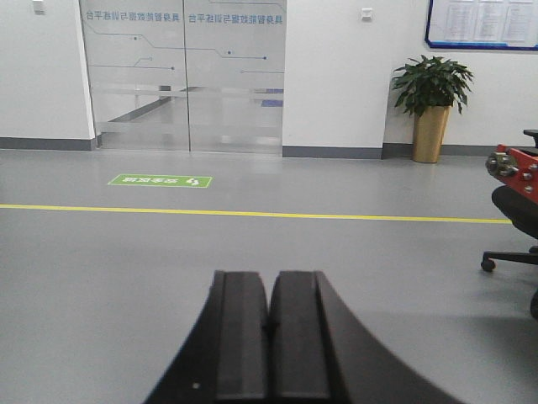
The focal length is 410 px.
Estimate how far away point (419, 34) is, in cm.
380.8
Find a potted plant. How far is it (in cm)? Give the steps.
Position in the image: (432, 83)
Opposite edges: (411, 158), (438, 57)
Size in the image = sqrt((438 - 411)^2 + (158 - 57)^2) = 105 px
Real size ≈ 92.1 cm
Distance from the camera = focal length * real size / size in the image = 410 * 92.1 / 105 = 359.6 cm
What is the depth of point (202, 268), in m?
1.944
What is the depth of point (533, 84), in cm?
391.0
